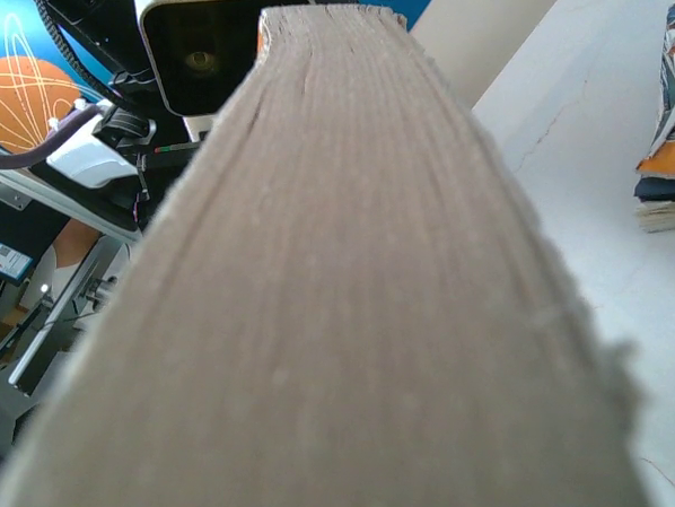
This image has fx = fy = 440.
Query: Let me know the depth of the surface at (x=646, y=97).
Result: 0.379 meters
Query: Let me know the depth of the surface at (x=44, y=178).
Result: 0.430 meters
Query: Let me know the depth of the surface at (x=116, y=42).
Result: 0.184 meters
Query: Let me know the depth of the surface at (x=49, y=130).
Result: 0.687 meters
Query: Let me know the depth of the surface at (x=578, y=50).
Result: 0.496 meters
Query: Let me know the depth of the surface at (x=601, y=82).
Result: 0.438 meters
